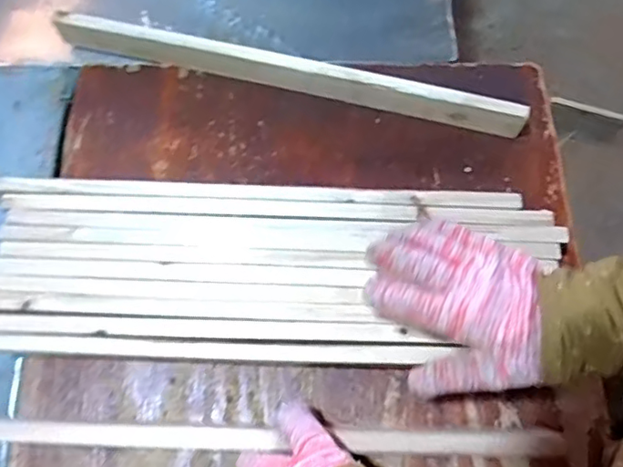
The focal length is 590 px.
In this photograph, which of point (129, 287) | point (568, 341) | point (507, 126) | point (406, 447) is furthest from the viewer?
point (507, 126)

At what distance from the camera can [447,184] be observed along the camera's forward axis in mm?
581

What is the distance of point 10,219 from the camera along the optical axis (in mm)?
530

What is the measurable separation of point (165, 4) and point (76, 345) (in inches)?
15.25

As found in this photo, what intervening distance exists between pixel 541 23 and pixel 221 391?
137.4cm

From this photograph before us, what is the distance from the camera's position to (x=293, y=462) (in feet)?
1.368

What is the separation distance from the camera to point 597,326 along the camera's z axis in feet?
1.261

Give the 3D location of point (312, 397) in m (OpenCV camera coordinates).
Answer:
(0.001, 0.140, 0.513)

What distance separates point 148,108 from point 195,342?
0.870ft

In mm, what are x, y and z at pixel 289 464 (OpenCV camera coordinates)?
(-16, 160, 419)

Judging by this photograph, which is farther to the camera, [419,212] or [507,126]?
[507,126]

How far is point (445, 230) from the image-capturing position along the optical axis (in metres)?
0.456

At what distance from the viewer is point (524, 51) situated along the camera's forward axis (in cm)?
154.3

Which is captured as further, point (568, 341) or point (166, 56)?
point (166, 56)

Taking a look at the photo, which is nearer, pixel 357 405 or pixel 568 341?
pixel 568 341

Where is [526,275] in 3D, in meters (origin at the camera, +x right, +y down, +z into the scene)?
(0.150, 0.029, 0.415)

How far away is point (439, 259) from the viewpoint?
0.436m

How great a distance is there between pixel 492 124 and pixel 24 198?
450 mm

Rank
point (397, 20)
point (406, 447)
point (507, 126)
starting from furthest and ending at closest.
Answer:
1. point (397, 20)
2. point (507, 126)
3. point (406, 447)

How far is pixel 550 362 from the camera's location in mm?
400

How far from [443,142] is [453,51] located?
0.395ft

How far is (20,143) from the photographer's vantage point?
24.11 inches

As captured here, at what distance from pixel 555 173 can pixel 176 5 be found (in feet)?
1.461
